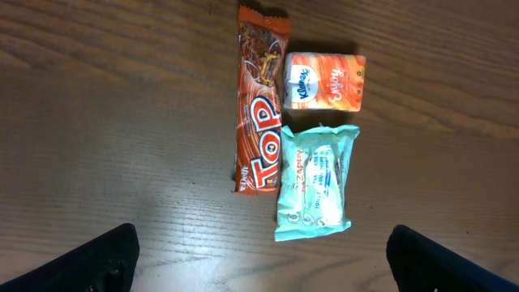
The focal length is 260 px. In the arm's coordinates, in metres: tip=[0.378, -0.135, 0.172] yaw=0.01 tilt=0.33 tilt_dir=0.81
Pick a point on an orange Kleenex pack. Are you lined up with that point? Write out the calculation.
Orange Kleenex pack: at (323, 75)
Where the gripper would land: (218, 141)
Error right in the picture ≈ 0.094 m
Error up in the picture ≈ 0.064 m
Picture right, in the arm's axes = (cos(yaw), sin(yaw)) = (cos(0.01), sin(0.01)) = (1.000, 0.010)
Picture up, in the arm's axes = (-sin(yaw), cos(yaw)) = (-0.010, 1.000)
Move = error right × picture right + error up × picture up = 0.094 × (1.000, 0.010) + 0.064 × (-0.010, 1.000) = (0.093, 0.065) m
Goal = tip + move = (0.378, -0.135) + (0.093, 0.065) = (0.471, -0.070) m
Distance to move = √(0.093² + 0.065²) = 0.113 m
Lined up (within 0.02 m)? 0.113 ≥ 0.02, so no
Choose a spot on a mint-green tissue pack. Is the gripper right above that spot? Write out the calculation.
Mint-green tissue pack: at (316, 148)
Where the gripper would land: (218, 141)
Error right in the picture ≈ 0.090 m
Error up in the picture ≈ -0.004 m
Picture right, in the arm's axes = (cos(yaw), sin(yaw)) = (cos(0.01), sin(0.01)) = (1.000, 0.010)
Picture up, in the arm's axes = (-sin(yaw), cos(yaw)) = (-0.010, 1.000)
Move = error right × picture right + error up × picture up = 0.090 × (1.000, 0.010) + (-0.004) × (-0.010, 1.000) = (0.090, -0.003) m
Goal = tip + move = (0.378, -0.135) + (0.090, -0.003) = (0.468, -0.138) m
Distance to move = √(0.090² + (-0.003)²) = 0.090 m
Lined up (within 0.02 m)? 0.090 ≥ 0.02, so no
